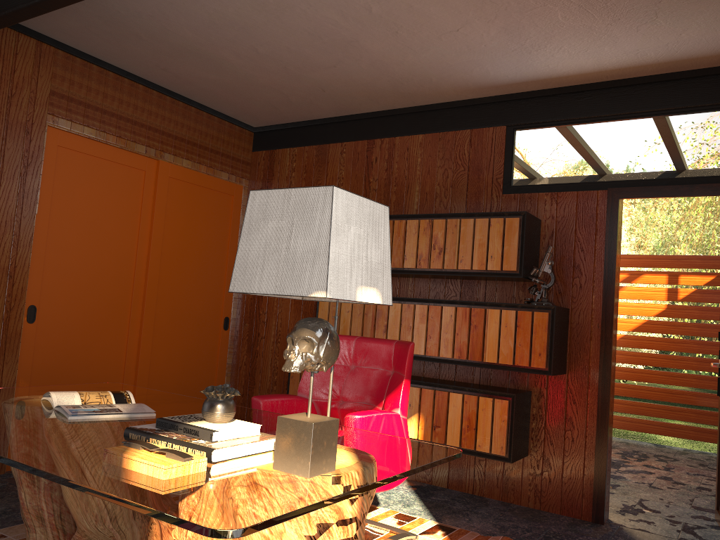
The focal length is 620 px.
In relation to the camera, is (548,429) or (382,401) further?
(548,429)

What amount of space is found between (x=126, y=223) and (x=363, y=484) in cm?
329

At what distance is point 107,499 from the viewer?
1340 millimetres

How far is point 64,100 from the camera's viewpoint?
3840 millimetres

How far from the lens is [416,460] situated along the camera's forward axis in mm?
1898

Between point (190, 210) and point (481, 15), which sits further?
point (190, 210)

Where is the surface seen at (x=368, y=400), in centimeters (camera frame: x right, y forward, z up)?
(4, 315, -66)

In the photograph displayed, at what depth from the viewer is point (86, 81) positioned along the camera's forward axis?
156 inches

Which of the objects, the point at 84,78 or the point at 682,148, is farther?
the point at 84,78

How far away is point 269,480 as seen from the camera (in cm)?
154

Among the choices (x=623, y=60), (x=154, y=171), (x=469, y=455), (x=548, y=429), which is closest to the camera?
(x=623, y=60)

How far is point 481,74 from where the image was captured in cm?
378

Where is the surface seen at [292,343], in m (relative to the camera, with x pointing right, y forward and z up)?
(-0.18, 1.66, -0.20)

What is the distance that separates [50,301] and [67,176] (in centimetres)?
79

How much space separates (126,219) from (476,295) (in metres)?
2.44

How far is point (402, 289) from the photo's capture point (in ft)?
14.3

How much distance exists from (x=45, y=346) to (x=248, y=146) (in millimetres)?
2284

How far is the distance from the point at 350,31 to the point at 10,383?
2.77 metres

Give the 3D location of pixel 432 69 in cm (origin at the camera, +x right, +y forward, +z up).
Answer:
(44, 377, 121)

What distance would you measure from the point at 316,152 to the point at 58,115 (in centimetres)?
185

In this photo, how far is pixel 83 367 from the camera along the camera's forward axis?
4.05 m

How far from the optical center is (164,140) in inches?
177

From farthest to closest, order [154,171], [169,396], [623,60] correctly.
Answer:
[154,171]
[623,60]
[169,396]
